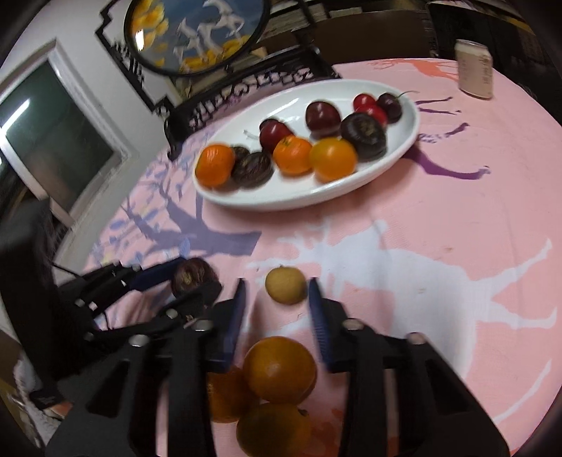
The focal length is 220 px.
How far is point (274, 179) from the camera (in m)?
0.202
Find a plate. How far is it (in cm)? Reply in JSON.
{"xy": [285, 103], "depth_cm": 29.0}
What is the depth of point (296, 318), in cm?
12.6
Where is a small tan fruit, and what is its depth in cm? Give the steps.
Pixel: (285, 283)
Edge pixels: (286, 266), (286, 304)
Size in the image = 304 - 266 = 38 px
Real size ≈ 2.3 cm
Distance = focal length × real size / size in the image = 220 × 2.3 / 38 = 13.3 cm
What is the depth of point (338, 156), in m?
0.144
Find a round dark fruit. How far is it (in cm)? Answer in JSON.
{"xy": [322, 118], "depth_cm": 19.2}
